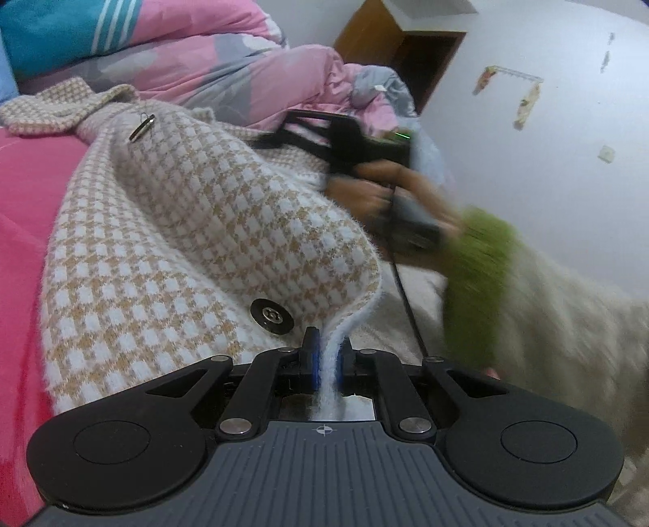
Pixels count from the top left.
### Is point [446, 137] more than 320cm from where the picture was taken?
no

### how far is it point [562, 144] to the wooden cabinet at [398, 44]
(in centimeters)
approximately 189.9cm

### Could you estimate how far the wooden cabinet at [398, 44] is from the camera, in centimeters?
approximately 226.2cm

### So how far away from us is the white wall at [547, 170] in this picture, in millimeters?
approximately 1264mm

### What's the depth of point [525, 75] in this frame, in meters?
approximately 1.346m

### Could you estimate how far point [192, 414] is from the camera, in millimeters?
approximately 63mm

